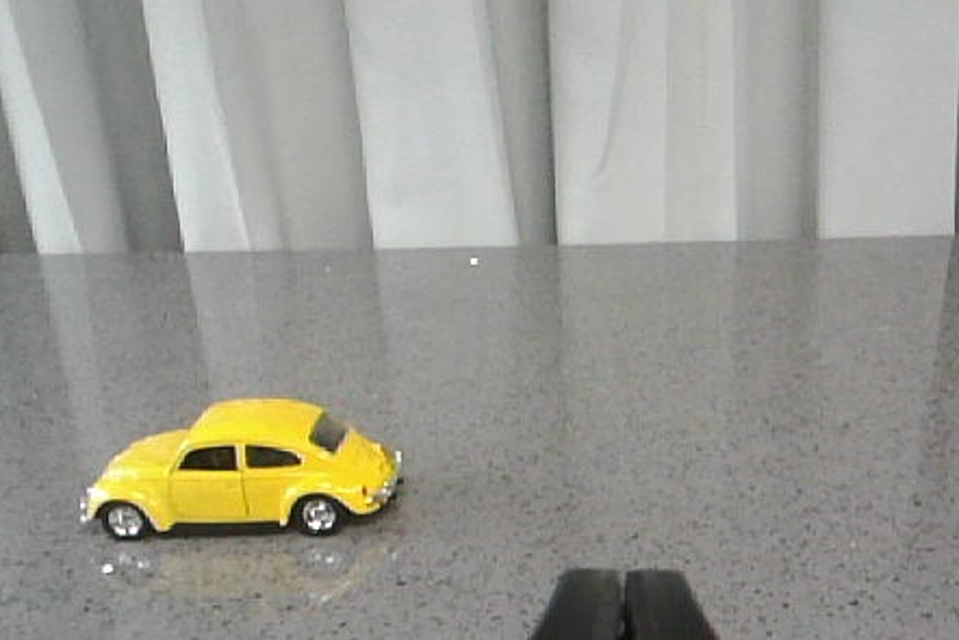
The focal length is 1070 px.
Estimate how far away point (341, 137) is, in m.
0.75
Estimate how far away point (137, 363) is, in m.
0.56
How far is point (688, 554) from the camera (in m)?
0.37
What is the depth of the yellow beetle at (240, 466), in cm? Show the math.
Physical size: about 4.6 cm
Edge pixels: (238, 400), (242, 521)
Size in pixels = sqrt((242 - 238)^2 + (521 - 400)^2) = 121 px
Depth = focal length * physical size / size in pixels = 1070 * 4.6 / 121 = 40.7 cm
